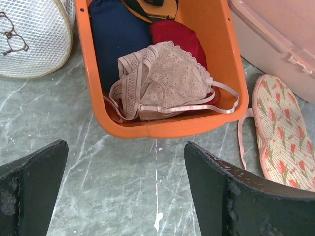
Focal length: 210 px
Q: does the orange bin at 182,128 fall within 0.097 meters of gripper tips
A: No
